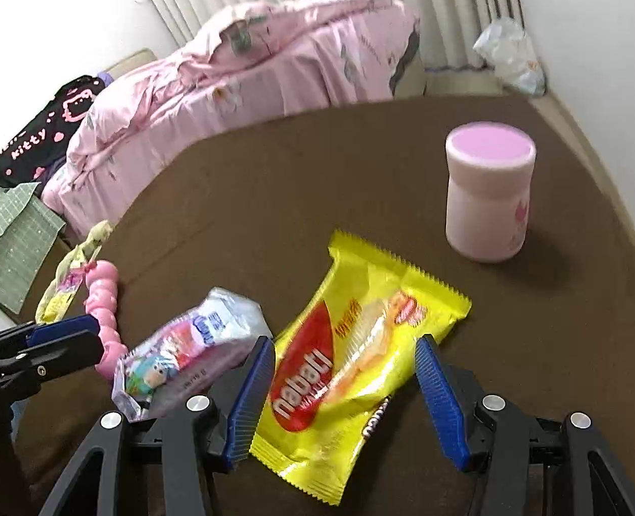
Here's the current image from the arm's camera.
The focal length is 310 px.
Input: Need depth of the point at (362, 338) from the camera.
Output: About 0.143m
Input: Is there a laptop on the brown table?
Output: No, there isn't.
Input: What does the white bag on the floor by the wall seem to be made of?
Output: It seems to be made of thin plastic.
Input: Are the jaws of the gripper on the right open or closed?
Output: Open
